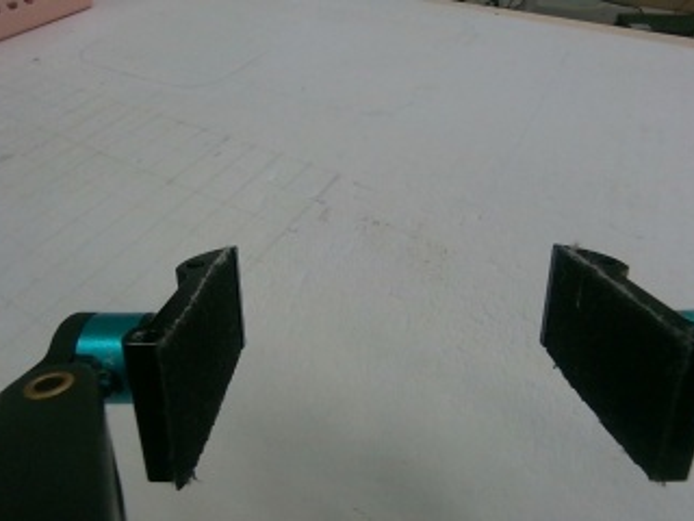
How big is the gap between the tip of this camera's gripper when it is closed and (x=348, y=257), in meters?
0.098

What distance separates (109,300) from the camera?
0.646 feet

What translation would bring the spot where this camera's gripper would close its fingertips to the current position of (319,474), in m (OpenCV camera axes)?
(-0.017, 0.058, 0.035)

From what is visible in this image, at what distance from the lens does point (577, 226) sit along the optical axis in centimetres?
22.1

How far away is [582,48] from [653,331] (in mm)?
352

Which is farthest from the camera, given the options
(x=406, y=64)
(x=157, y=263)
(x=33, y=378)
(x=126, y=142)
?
(x=406, y=64)

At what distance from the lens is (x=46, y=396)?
6.0cm

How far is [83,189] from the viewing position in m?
0.251

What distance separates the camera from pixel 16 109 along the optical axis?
0.318 metres

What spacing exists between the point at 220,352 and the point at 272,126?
0.729 feet

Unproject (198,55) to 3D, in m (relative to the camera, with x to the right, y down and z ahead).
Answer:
(-0.116, -0.161, 0.367)

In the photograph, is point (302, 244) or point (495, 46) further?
point (495, 46)

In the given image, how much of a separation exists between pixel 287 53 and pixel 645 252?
11.11 inches

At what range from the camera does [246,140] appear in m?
0.278

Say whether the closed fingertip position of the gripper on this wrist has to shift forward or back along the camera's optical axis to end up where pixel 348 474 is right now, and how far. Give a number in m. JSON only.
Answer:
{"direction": "forward", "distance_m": 0.034}

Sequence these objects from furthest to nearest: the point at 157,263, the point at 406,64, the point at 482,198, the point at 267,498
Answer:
1. the point at 406,64
2. the point at 482,198
3. the point at 157,263
4. the point at 267,498

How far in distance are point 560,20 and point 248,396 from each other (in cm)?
39.9

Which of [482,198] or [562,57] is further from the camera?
[562,57]

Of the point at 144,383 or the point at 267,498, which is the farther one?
the point at 267,498

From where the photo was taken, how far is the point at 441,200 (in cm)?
23.4

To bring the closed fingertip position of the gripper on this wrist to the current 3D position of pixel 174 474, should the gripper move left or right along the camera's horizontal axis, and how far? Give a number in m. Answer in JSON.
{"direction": "left", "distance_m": 0.034}

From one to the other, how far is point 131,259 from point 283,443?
0.115 metres

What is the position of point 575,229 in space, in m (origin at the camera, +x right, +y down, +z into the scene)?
(0.106, -0.015, 0.219)

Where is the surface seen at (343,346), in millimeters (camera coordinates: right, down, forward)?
(-1, 32, 179)

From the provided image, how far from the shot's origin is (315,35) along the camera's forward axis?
38.2 cm

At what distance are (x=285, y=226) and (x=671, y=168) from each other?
0.206 metres

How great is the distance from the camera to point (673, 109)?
0.948 feet
